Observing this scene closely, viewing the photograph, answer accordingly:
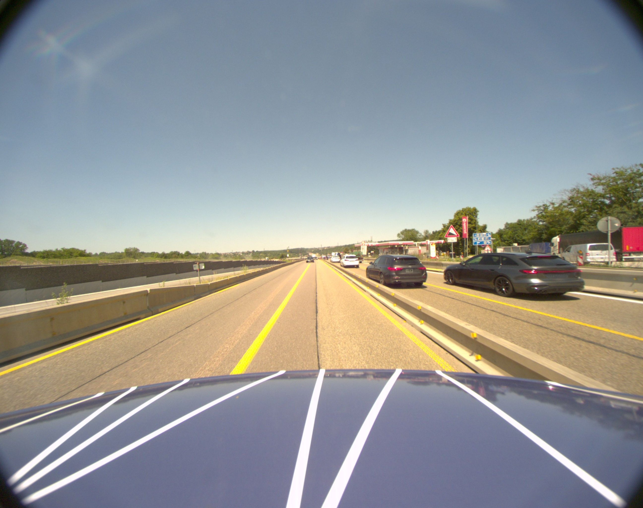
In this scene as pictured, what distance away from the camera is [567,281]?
597 cm

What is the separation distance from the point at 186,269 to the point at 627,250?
82.7 metres

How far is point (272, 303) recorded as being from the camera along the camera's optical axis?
7.98m

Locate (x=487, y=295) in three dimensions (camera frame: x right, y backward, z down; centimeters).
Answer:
(599, -820, 141)

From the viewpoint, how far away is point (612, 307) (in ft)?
20.2

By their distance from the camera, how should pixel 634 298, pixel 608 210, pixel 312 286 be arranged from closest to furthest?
pixel 634 298 < pixel 312 286 < pixel 608 210

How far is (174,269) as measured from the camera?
59.0 m

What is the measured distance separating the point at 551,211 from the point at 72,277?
8264cm

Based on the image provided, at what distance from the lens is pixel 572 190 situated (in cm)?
4417

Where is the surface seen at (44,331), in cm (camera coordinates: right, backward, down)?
(-537, -436, 144)

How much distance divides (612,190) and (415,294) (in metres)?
49.0

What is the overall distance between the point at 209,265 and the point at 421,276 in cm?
8095

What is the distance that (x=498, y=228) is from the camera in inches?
2898

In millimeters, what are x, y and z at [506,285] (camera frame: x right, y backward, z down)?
(5856, -7184, 908)

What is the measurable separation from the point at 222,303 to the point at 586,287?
11150mm

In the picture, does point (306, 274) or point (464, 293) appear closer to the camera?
point (464, 293)

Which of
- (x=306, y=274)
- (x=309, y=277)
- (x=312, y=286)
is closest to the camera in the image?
(x=312, y=286)

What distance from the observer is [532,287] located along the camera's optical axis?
6.33 meters

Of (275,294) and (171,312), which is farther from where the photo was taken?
(275,294)

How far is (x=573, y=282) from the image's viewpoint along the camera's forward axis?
19.5 ft

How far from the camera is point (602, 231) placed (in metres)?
10.4

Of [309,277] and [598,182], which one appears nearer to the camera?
[309,277]

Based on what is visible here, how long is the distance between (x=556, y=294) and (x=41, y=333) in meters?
11.7
